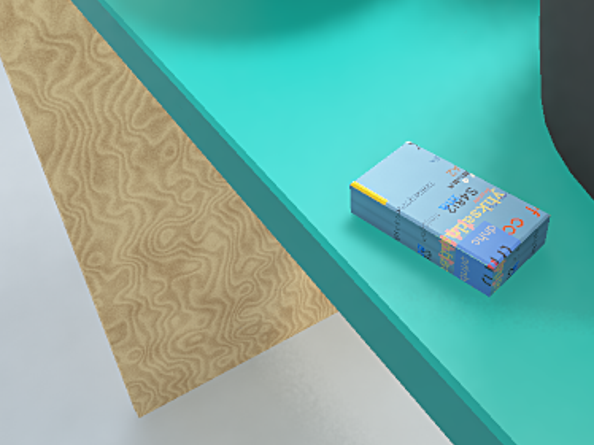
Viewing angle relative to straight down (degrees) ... 46
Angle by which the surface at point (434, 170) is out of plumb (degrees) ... 90
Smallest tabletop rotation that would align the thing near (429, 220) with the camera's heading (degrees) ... 41
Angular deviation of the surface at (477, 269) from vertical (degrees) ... 1
